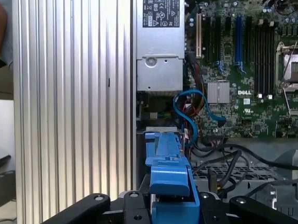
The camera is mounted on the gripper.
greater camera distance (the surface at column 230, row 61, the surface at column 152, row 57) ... the surface at column 230, row 61
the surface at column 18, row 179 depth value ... 0.458 m
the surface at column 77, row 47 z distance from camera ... 0.452 m
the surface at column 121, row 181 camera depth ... 0.446 m
